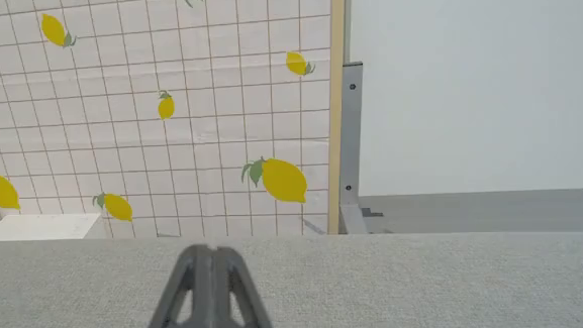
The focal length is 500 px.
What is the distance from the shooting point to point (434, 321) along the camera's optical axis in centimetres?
32.3

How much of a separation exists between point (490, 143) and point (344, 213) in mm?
317

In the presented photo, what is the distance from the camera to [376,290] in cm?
35.8

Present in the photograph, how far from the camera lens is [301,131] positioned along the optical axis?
90.6 centimetres

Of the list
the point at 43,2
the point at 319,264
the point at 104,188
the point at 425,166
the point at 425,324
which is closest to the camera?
the point at 425,324

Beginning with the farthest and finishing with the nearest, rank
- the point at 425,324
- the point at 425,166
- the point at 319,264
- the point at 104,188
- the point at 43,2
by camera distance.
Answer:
1. the point at 425,166
2. the point at 104,188
3. the point at 43,2
4. the point at 319,264
5. the point at 425,324

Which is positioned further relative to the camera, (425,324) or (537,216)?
(537,216)

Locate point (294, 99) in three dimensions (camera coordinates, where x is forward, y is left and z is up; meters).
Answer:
(0.886, -0.004, 0.109)

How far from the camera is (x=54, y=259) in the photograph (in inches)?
15.92

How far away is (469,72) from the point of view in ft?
3.417

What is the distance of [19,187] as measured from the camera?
37.50 inches

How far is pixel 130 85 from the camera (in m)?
0.876

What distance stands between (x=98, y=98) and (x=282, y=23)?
1.156 ft

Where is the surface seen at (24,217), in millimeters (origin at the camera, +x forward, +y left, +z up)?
(970, 560, -110)

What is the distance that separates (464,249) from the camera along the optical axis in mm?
419

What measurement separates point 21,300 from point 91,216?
654 millimetres

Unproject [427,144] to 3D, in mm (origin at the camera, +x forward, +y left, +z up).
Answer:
(1097, -273, 35)

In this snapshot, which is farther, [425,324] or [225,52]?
[225,52]

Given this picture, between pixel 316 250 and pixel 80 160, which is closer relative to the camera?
pixel 316 250

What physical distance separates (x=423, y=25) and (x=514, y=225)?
1.574ft

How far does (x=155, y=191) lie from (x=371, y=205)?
1.579 ft

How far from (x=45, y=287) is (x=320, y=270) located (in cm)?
21.5

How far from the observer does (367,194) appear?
44.83 inches
